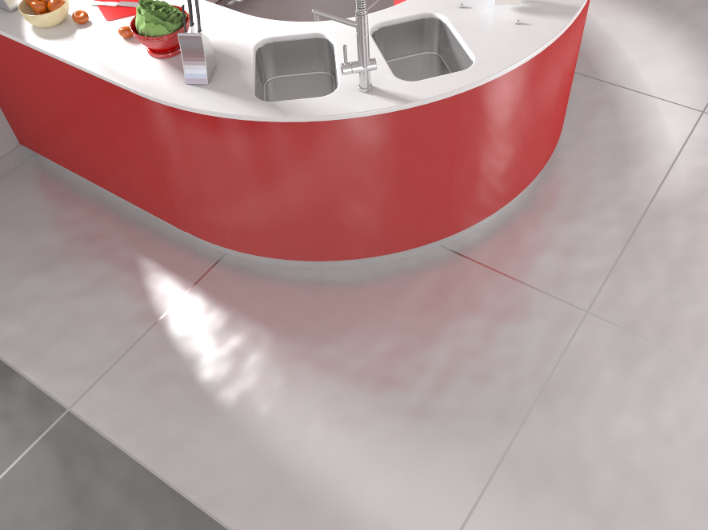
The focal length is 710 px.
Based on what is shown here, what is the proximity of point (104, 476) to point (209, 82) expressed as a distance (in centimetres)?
150

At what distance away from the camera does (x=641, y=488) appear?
2468 mm

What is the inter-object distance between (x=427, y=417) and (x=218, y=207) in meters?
1.19

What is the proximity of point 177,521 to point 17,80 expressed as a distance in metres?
2.08

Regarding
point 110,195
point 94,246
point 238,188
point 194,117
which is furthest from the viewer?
point 110,195

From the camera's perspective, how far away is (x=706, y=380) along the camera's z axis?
8.90 feet

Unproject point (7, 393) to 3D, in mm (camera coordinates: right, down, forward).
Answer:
(-1395, 519, 2838)

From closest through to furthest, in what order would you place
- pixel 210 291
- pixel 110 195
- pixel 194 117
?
pixel 194 117 < pixel 210 291 < pixel 110 195

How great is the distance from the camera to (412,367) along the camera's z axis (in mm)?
2817

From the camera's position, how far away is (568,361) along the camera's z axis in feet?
9.17

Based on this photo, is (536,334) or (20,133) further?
(20,133)

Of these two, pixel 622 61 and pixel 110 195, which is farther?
pixel 622 61

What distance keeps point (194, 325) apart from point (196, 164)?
0.70 metres

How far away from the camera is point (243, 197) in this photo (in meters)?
2.83

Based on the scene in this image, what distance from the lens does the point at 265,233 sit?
9.76 feet

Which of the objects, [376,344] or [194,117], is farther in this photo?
[376,344]

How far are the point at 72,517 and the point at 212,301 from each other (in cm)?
101

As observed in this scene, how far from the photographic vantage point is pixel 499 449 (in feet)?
8.47

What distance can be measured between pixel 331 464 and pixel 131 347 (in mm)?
1000

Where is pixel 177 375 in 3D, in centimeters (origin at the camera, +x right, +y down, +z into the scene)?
(-71, 44, 285)

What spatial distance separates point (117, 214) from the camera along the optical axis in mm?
3454

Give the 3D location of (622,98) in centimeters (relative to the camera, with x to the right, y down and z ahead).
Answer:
(143, -89, 380)

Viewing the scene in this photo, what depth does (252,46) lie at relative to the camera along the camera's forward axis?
276cm
